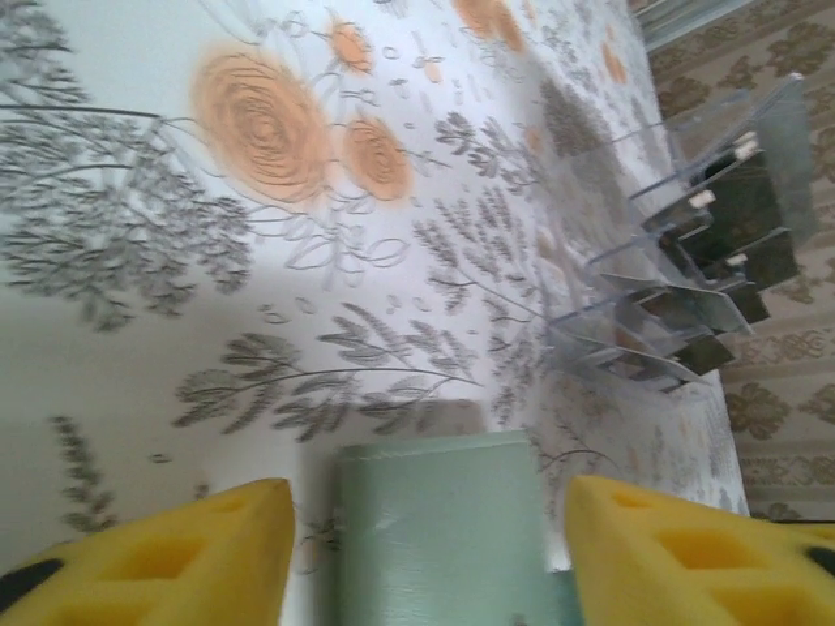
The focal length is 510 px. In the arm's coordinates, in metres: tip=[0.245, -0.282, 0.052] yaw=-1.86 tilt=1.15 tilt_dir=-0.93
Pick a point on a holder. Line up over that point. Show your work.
Holder: pixel (724, 215)
Spot straight below the gripper: (300, 503)
Gap right in the picture ≈ 0.174 m
Gap up in the picture ≈ 0.128 m
Picture right, in the arm's axes = (cos(yaw), sin(yaw)) = (cos(-1.86), sin(-1.86)) = (-0.285, -0.958)
Picture up, in the arm's axes = (-sin(yaw), cos(yaw)) = (0.958, -0.285)
Move = gap right × picture right + gap up × picture up = 0.174 × (-0.285, -0.958) + 0.128 × (0.958, -0.285) = (0.073, -0.203) m
New position = tip + move = (0.245, -0.282) + (0.073, -0.203) = (0.318, -0.485) m
Length of the move = √(0.073² + (-0.203)²) = 0.216 m
Lined up before moving (within 0.02 m)? 0.216 ≥ 0.02, so no
